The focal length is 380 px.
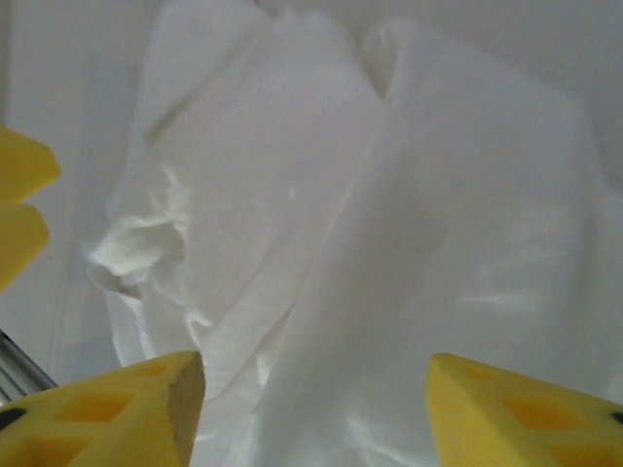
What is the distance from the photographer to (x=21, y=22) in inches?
19.15

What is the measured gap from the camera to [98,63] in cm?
37.3

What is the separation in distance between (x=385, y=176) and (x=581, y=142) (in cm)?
7.5

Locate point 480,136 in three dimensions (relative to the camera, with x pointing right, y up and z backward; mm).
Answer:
(66, 38, -148)

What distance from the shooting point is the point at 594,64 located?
5.80 inches

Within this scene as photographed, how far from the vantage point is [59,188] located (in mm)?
427

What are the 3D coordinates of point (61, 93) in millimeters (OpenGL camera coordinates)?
(-276, 156, -421)

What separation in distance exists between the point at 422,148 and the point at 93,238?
34.9 cm

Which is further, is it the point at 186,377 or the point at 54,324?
the point at 54,324

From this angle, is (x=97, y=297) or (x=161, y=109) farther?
(x=97, y=297)

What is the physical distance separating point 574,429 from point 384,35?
19.0cm

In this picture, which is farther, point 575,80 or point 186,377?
point 575,80

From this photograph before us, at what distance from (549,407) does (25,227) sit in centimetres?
15.2

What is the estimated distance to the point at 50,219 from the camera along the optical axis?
44.4cm

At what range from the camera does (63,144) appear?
0.419m

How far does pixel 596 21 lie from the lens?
0.147m

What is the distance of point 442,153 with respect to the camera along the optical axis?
149 mm

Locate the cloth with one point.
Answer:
(438, 243)
